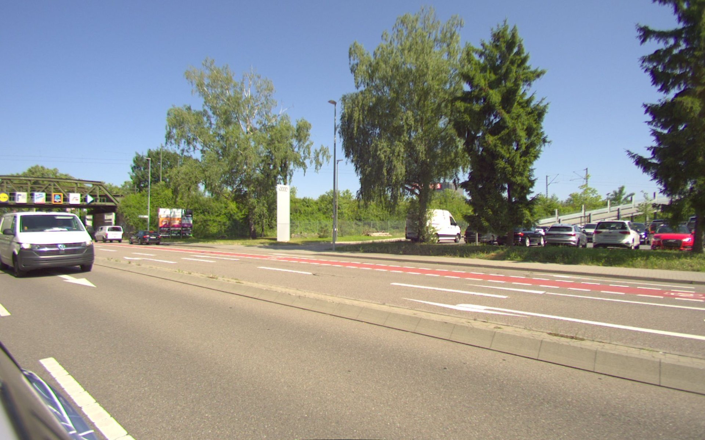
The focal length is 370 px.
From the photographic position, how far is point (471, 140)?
19670mm

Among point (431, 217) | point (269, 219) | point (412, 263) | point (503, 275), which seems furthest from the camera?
point (269, 219)

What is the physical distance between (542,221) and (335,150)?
1357 centimetres

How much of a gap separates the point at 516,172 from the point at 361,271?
9.74 meters

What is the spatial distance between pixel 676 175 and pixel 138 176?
75687 millimetres

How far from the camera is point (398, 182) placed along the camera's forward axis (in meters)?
21.8

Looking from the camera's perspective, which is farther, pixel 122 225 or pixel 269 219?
pixel 122 225

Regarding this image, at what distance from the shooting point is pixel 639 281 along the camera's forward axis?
39.3 feet

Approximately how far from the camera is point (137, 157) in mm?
72137

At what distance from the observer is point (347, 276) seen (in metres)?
11.1

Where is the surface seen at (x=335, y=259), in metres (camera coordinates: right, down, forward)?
(-0.67, 2.20, 20.47)

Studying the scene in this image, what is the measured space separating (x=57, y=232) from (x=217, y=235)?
33710mm

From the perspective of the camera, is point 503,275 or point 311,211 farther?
point 311,211

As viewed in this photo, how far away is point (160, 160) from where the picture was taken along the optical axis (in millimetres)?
69978

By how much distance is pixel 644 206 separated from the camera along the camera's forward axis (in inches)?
2019

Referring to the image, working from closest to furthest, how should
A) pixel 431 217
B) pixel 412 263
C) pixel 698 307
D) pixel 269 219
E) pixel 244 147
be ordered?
pixel 698 307 → pixel 412 263 → pixel 431 217 → pixel 244 147 → pixel 269 219

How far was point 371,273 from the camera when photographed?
12346mm

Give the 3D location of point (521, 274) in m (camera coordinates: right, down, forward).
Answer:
(6.45, 2.00, 13.50)

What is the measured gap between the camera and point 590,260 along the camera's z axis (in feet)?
52.2

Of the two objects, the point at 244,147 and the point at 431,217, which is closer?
the point at 431,217

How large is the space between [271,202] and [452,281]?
101ft

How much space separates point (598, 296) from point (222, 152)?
35538 mm

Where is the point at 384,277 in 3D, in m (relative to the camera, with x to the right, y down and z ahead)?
(1.16, 1.75, 11.25)
